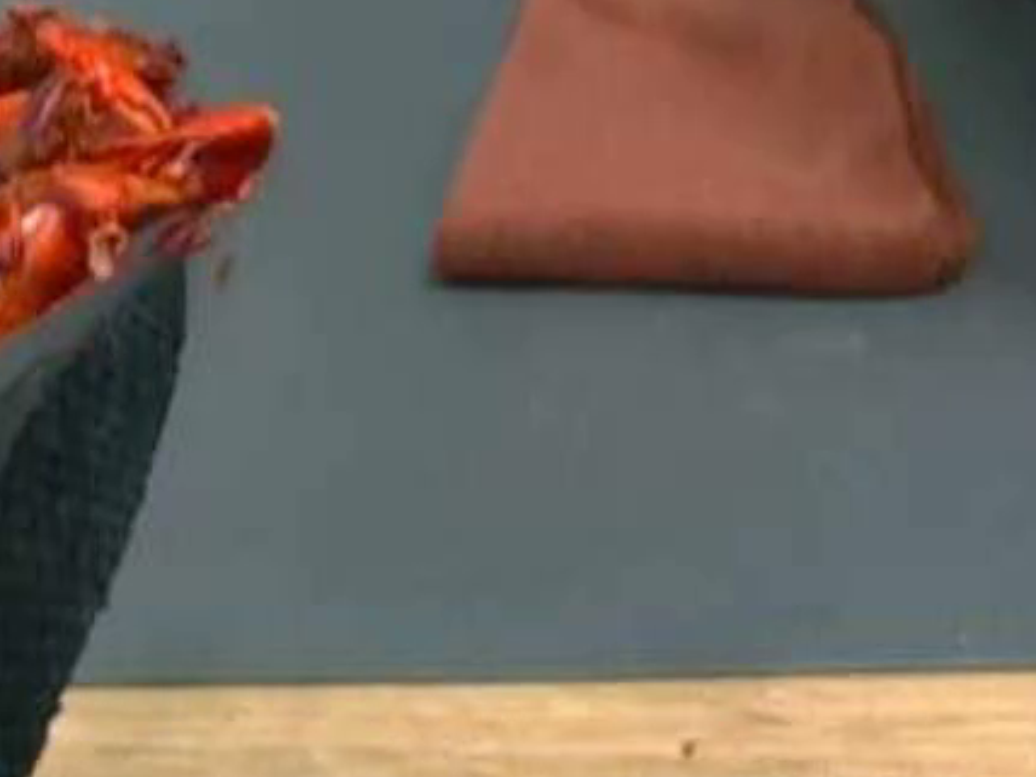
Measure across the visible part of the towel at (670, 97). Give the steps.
True size ≈ 13.8 cm
Endpoints: (490, 91), (923, 106)
Size in the image = √((923 − 490)² + (106 − 91)²) = 433 px
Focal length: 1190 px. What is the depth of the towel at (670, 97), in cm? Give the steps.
Depth = focal length × true size ÷ size in the image = 1190 × 13.8 ÷ 433 = 37.9 cm
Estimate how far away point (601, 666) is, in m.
0.24
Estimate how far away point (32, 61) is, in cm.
40.7
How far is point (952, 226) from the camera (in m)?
0.33
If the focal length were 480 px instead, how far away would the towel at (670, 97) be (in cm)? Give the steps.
Depth = focal length × true size ÷ size in the image = 480 × 13.8 ÷ 433 = 15.3 cm
